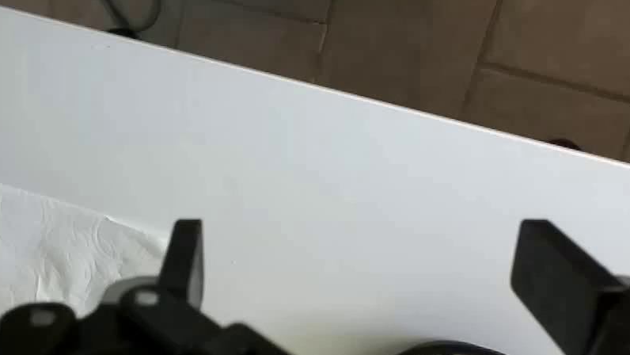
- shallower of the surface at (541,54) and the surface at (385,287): the surface at (385,287)
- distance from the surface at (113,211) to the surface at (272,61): 0.77 m
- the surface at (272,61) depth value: 1.26 m
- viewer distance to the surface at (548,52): 1.22 m
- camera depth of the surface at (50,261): 0.57 m
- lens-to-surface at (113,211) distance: 0.56 m
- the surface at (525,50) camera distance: 1.22 m
